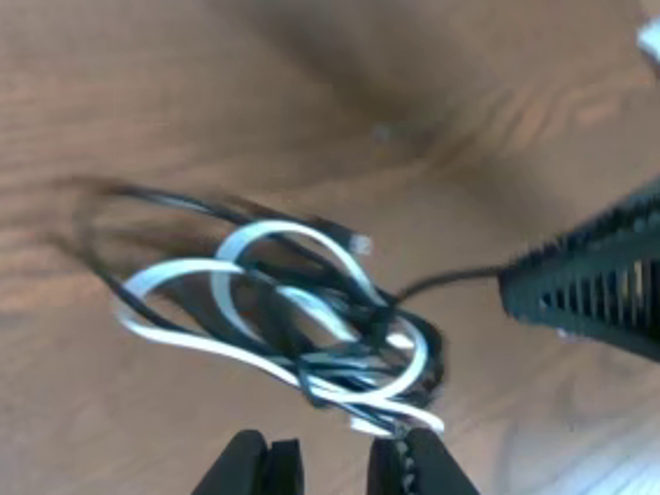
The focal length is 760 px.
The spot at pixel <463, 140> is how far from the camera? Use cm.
Approximately 59.8 cm
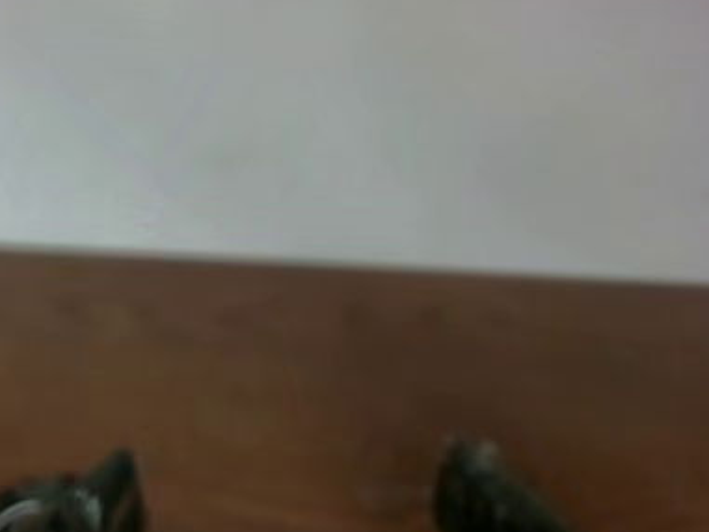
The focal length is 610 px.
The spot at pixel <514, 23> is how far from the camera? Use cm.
Approximately 58.4 cm
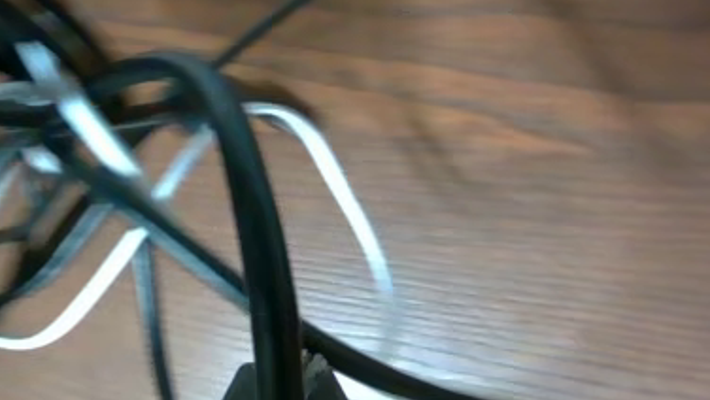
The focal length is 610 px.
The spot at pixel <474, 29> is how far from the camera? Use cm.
Approximately 25.0 cm
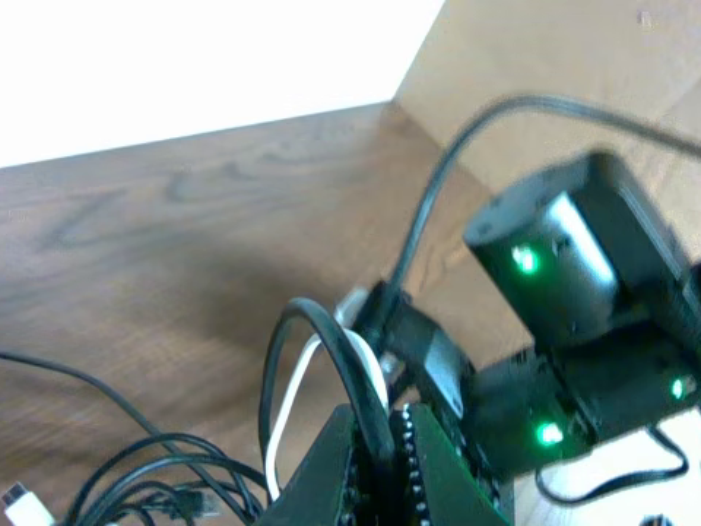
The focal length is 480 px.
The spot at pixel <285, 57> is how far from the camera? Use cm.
Approximately 65.1 cm
